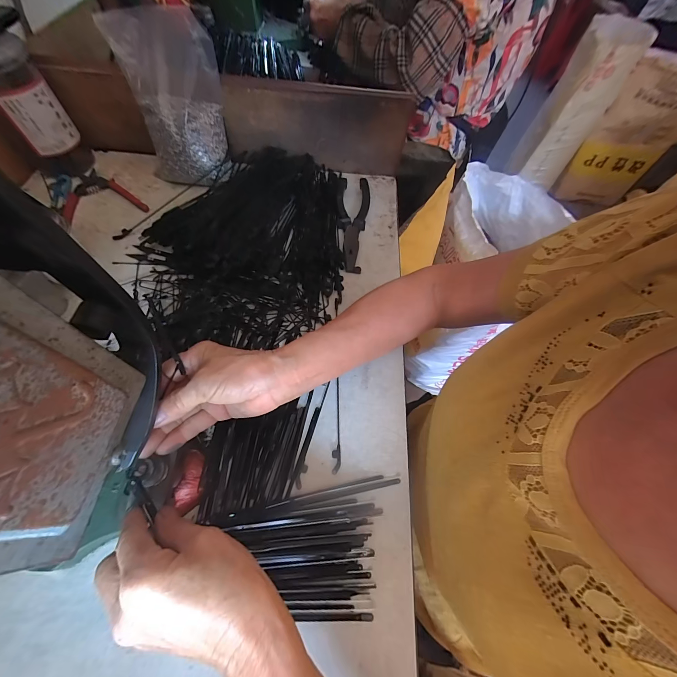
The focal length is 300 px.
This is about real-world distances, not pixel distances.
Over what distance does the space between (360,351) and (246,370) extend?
0.111 meters

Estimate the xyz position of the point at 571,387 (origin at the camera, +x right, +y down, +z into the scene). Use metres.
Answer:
(0.139, 0.029, 0.177)

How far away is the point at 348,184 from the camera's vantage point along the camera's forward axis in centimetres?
50.4

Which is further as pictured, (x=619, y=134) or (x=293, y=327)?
(x=619, y=134)

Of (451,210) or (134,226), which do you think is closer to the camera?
(134,226)

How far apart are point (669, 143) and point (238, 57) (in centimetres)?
204.4

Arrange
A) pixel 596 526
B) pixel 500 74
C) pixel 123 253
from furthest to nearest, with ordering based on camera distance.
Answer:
pixel 500 74 > pixel 123 253 > pixel 596 526

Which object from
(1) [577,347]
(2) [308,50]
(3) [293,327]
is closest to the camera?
(1) [577,347]

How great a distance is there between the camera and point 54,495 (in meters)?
0.120

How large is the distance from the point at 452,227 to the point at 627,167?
59.78 inches

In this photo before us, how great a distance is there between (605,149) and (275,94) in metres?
1.793

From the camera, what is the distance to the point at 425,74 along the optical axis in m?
0.595

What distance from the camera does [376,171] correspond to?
0.518 metres

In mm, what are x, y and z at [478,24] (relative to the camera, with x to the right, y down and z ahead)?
(255, -572, 541)

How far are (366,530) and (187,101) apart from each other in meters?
0.609

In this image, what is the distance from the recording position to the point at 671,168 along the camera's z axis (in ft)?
5.334

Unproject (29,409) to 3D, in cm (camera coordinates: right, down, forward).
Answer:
(-11.1, 2.6, 10.7)

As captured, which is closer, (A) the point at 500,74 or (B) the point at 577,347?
(B) the point at 577,347

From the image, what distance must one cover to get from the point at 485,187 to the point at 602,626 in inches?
35.46

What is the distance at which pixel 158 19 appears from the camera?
1.256 feet

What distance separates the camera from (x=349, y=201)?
19.18 inches

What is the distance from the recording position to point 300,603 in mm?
241

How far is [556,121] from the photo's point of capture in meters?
1.269
